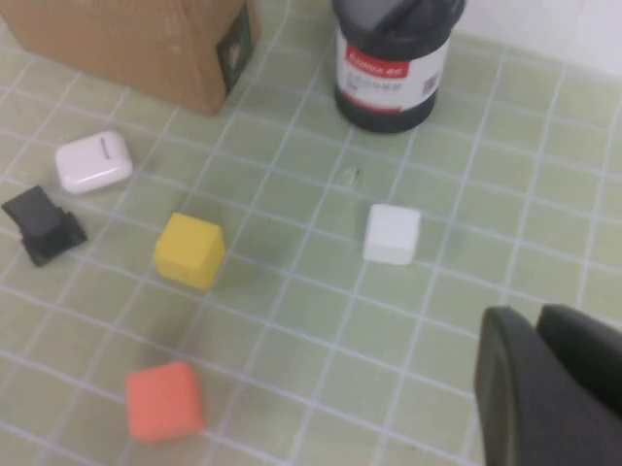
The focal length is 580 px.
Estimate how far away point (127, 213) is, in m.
0.45
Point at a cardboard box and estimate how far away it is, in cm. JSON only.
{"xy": [180, 50], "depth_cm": 42.3}
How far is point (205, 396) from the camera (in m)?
0.37
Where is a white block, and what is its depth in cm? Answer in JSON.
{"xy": [392, 237], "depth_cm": 41.5}
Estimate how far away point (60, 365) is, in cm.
38.8
